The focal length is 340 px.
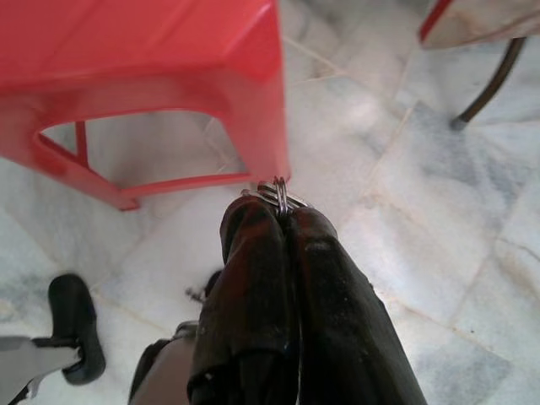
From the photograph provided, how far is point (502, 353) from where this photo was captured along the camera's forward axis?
0.647 m

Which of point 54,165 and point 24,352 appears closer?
point 54,165

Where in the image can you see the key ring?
(278, 194)

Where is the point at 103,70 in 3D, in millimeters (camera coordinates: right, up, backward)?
(-105, 81, -214)

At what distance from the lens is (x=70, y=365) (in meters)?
0.565

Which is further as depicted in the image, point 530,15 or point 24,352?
point 24,352

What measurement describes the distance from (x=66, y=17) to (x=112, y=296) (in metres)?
0.536

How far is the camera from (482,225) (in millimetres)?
665

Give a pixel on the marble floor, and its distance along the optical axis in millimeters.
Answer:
(439, 194), 666 millimeters

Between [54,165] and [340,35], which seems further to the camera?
[340,35]

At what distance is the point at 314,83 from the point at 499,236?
0.475m

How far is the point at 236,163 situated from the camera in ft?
2.112

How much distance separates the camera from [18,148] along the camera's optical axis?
0.288m

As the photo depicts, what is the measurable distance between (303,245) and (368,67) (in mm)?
696

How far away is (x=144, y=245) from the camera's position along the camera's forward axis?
2.088 ft

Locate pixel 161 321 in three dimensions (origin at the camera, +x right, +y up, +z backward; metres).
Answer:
(-0.199, -0.228, -0.626)

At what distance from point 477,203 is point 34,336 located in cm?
88.0

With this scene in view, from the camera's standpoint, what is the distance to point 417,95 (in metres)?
0.678

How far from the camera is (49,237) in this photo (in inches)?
25.07
